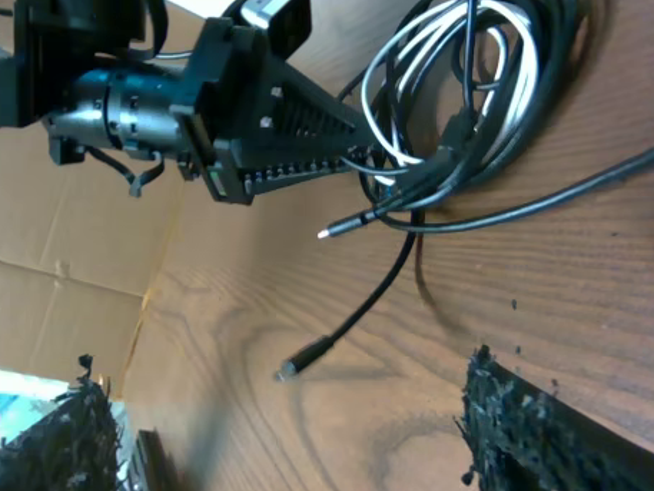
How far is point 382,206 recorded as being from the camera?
245 millimetres

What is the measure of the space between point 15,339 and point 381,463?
2.797 ft

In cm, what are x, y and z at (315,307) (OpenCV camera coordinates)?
(-0.9, 4.2, 32.1)

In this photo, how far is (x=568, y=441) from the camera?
0.224 ft

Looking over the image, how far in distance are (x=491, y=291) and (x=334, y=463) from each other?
0.425ft

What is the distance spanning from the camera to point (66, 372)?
0.857 m

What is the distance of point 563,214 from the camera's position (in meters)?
0.183

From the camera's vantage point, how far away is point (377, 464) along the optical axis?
225 mm

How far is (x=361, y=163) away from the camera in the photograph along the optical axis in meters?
0.251

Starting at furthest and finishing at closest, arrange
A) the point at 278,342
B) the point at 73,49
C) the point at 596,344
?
the point at 278,342 → the point at 73,49 → the point at 596,344

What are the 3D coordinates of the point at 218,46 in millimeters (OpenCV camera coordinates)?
(-54, -98, 224)

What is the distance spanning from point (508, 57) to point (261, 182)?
5.24 inches

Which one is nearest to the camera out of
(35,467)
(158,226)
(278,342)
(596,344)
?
(35,467)

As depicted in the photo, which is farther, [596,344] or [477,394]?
[596,344]

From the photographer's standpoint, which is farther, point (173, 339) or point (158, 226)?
point (158, 226)

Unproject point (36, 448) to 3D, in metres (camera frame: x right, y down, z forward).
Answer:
(-0.044, 0.031, 0.065)

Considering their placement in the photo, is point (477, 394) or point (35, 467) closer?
point (35, 467)

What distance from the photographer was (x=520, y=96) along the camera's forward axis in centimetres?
20.4

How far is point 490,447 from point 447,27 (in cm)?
23.0

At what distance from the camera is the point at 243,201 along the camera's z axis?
270 millimetres

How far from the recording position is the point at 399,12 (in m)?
0.344

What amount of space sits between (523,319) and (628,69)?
9.7 centimetres

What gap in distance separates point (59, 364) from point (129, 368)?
0.441 ft
